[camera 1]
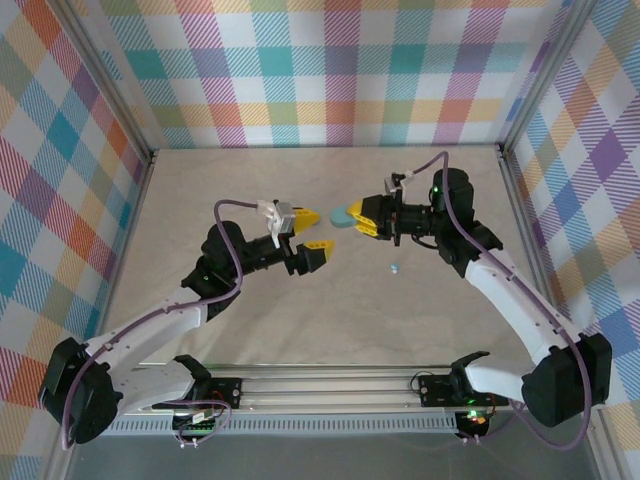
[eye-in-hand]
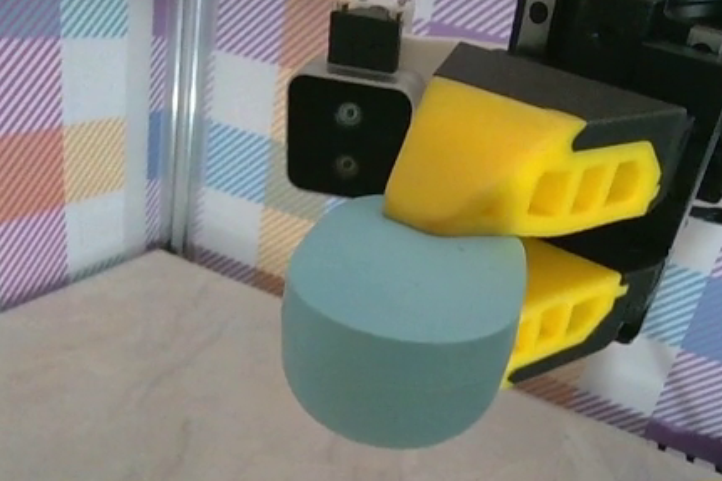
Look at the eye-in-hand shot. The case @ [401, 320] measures 0.037 m across.
